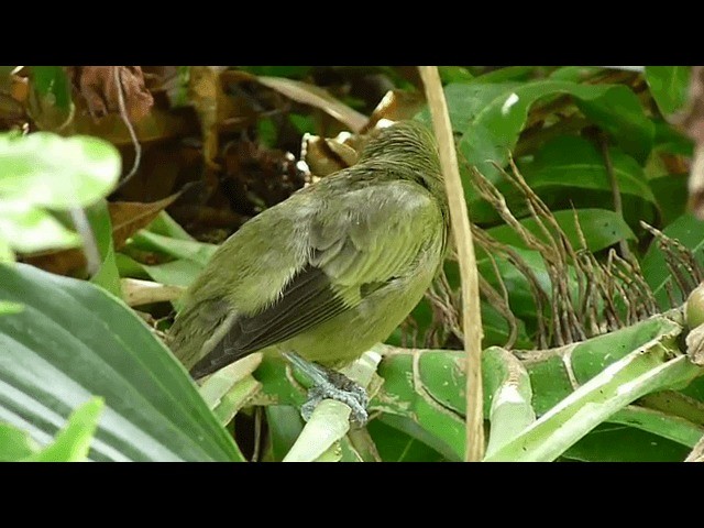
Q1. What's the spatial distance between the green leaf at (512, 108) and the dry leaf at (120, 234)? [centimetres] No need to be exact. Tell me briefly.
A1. Close to 18 cm.

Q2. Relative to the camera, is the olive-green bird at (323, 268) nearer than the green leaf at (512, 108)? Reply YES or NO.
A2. YES.

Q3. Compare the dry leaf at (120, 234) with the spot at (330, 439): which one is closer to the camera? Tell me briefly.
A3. The spot at (330, 439) is nearer.

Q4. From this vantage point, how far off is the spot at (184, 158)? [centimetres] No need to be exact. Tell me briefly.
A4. Roughly 74 cm from the viewpoint.

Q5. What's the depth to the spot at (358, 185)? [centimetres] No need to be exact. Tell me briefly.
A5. The camera is 58 cm from the spot at (358, 185).

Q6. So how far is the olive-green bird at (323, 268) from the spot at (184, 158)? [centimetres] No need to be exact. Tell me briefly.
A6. Looks like 22 cm.

